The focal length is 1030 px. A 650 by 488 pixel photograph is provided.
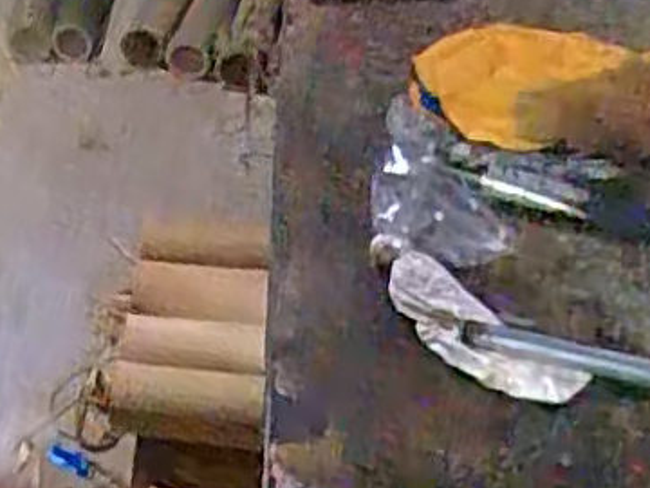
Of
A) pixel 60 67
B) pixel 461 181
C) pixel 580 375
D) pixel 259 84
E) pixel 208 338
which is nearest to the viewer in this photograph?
pixel 580 375

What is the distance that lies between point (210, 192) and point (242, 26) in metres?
0.25

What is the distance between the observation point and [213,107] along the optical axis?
1470 millimetres

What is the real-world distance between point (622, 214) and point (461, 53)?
0.17 m

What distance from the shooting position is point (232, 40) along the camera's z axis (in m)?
1.34

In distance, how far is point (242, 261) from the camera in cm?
108.4

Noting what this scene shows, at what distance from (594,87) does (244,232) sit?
1.656 ft

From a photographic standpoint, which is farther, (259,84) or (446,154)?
(259,84)

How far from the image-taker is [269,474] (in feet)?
1.42

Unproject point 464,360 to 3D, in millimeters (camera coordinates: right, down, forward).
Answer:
(61, 51, 480)

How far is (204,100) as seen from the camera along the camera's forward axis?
1481 mm

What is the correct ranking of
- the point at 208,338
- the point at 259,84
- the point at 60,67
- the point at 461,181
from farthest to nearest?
the point at 60,67, the point at 259,84, the point at 208,338, the point at 461,181

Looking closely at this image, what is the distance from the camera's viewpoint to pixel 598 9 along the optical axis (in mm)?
847

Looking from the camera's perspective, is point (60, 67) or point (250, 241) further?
point (60, 67)

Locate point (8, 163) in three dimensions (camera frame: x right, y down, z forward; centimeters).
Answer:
(-47.4, -12.0, 149.0)

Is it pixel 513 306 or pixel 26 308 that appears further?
pixel 26 308

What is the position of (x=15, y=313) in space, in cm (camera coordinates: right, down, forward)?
(-42.2, 9.6, 137.0)

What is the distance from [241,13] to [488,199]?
0.78m

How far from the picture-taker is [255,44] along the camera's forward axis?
1292mm

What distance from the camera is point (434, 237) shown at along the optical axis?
1.769 ft

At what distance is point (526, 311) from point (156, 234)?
0.76 m

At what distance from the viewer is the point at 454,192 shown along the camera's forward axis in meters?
0.55

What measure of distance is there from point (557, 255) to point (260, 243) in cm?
56.8
